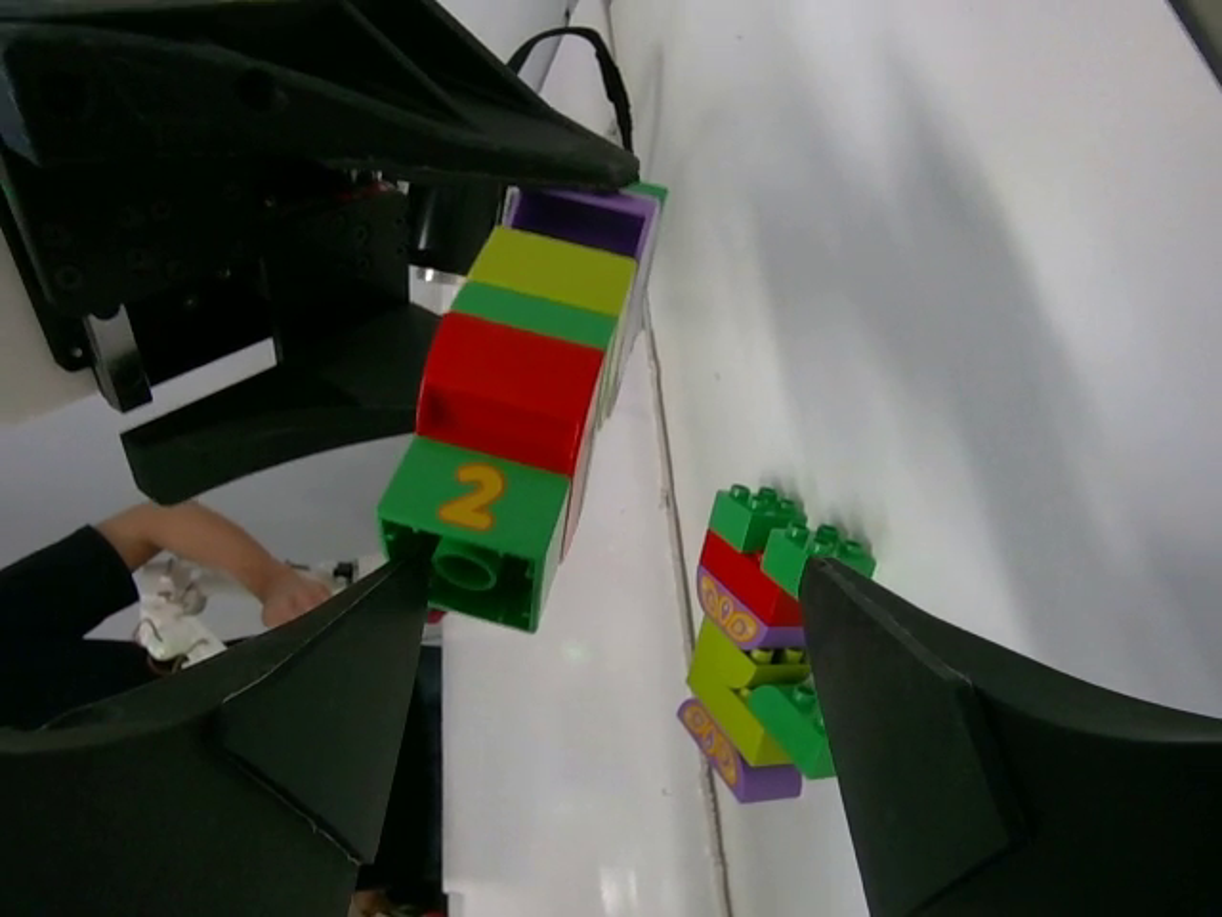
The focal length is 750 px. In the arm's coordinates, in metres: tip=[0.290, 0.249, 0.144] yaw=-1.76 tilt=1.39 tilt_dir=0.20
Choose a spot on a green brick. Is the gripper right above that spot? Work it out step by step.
Green brick: pixel (493, 545)
Spot straight below the gripper: (610, 576)
Offset right in the picture ≈ 0.009 m (as if seen from straight overhead; perspective puts the point's pixel left of the landing spot)
Offset up in the picture ≈ 0.003 m
Picture right, in the arm's axes = (cos(yaw), sin(yaw)) = (cos(-1.76), sin(-1.76)) = (-0.188, -0.982)
Picture up, in the arm's axes = (-sin(yaw), cos(yaw)) = (0.982, -0.188)
Move = offset right * picture right + offset up * picture up = 0.009 * (-0.188, -0.982) + 0.003 * (0.982, -0.188) = (0.001, -0.009) m
Target = tip + move = (0.290, 0.249) + (0.001, -0.009) = (0.291, 0.240) m
Distance to move = sqrt(0.001^2 + (-0.009)^2) = 0.009 m
Lined up (within 0.02 m)? 0.009 < 0.02, so yes
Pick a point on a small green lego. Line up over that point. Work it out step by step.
Small green lego: pixel (745, 516)
Spot straight below the gripper: (610, 576)
Offset right in the picture ≈ -0.136 m (as if seen from straight overhead; perspective puts the point's pixel right of the landing spot)
Offset up in the picture ≈ 0.052 m
Picture right, in the arm's axes = (cos(yaw), sin(yaw)) = (cos(-1.76), sin(-1.76)) = (-0.188, -0.982)
Picture up, in the arm's axes = (-sin(yaw), cos(yaw)) = (0.982, -0.188)
Move = offset right * picture right + offset up * picture up = -0.136 * (-0.188, -0.982) + 0.052 * (0.982, -0.188) = (0.077, 0.124) m
Target = tip + move = (0.290, 0.249) + (0.077, 0.124) = (0.367, 0.373) m
Distance to move = sqrt(0.077^2 + 0.124^2) = 0.146 m
Lined up to begin with (within 0.02 m)? 0.146 >= 0.02, so no
